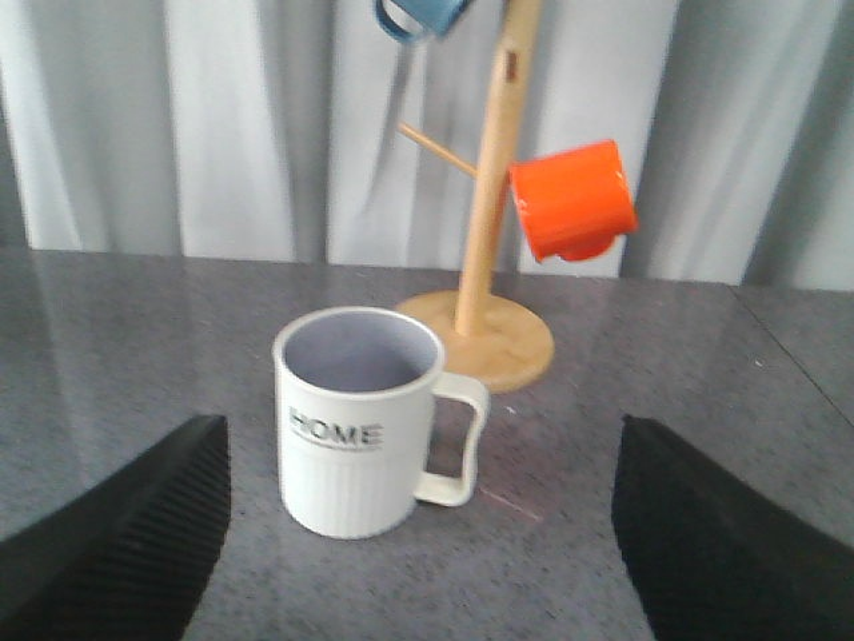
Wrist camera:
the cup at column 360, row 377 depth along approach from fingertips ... 9.4 in
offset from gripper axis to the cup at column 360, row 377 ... Left 1.6 in, down 3.9 in
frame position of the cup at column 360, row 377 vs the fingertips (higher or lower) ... Higher
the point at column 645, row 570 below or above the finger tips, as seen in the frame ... Below
